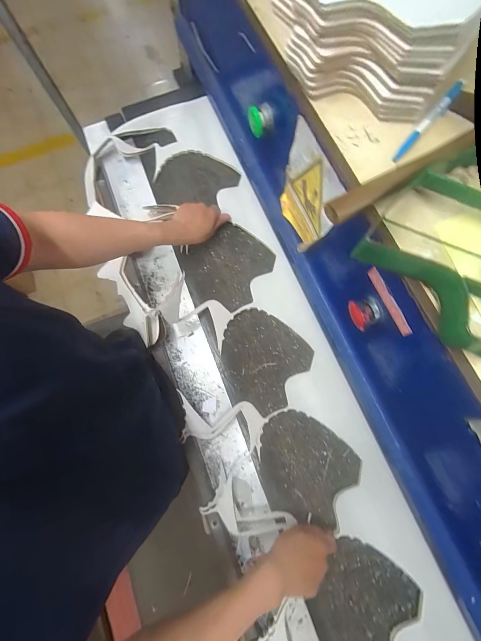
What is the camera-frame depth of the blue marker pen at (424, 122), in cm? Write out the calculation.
Opposite edges: (463, 82), (392, 162)
True span across the view ~ 12.2 cm
Span in the image = sqrt((463 - 392)**2 + (162 - 82)**2) = 107 px
Focal length ~ 280 px
Distance from the camera = focal length * true span / span in the image = 280 * 12.2 / 107 = 31.9 cm
